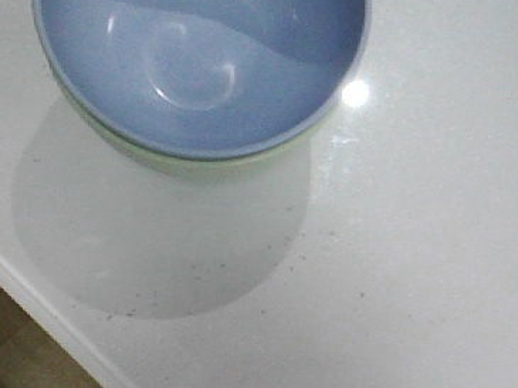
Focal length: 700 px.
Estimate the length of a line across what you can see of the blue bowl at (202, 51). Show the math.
Real size ≈ 12.5 cm
Edge pixels: (46, 52), (358, 52)
Apparent size = 358 − 46 = 312 px
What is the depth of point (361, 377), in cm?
31.4
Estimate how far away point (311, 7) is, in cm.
32.2
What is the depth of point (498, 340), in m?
0.32
